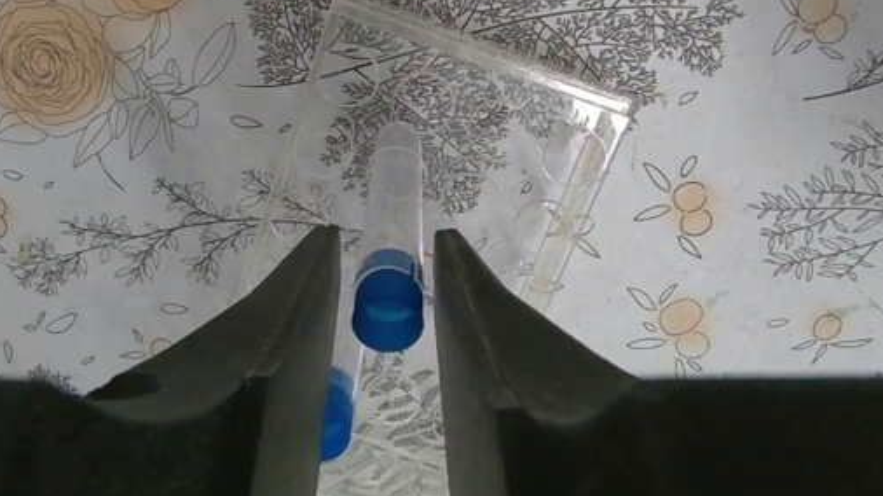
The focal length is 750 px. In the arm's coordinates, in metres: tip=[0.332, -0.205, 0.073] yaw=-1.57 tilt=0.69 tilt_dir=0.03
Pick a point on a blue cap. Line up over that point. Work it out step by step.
Blue cap: at (391, 296)
Going straight down, the gripper lands at: (387, 242)
Gap right in the picture ≈ 0.001 m
Gap up in the picture ≈ -0.004 m
Picture right, in the arm's axes = (cos(yaw), sin(yaw)) = (cos(-1.57), sin(-1.57)) = (0.001, -1.000)
Picture up, in the arm's axes = (-sin(yaw), cos(yaw)) = (1.000, 0.001)
Move = gap right × picture right + gap up × picture up = 0.001 × (0.001, -1.000) + (-0.004) × (1.000, 0.001) = (-0.004, -0.001) m
Goal = tip + move = (0.332, -0.205) + (-0.004, -0.001) = (0.328, -0.206) m
Length of the move = √((-0.004)² + (-0.001)²) = 0.004 m
Already lined up (within 0.02 m)? 0.004 < 0.02, so yes
